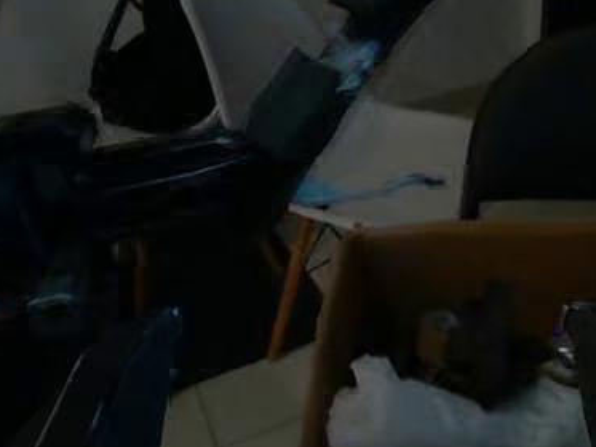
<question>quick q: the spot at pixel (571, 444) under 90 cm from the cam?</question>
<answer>Yes.</answer>
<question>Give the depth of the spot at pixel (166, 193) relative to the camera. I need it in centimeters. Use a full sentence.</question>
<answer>The range from the camera to the spot at pixel (166, 193) is 17.6 cm.</answer>
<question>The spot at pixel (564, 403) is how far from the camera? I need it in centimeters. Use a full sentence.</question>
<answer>The camera's distance to the spot at pixel (564, 403) comes out to 39.0 cm.</answer>
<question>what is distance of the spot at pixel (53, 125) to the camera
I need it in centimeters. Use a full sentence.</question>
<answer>The depth at the spot at pixel (53, 125) is 16.3 cm.</answer>
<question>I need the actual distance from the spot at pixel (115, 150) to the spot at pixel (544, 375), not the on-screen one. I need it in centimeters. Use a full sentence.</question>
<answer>The 3D distance between the spot at pixel (115, 150) and the spot at pixel (544, 375) comes to 33.4 cm.</answer>
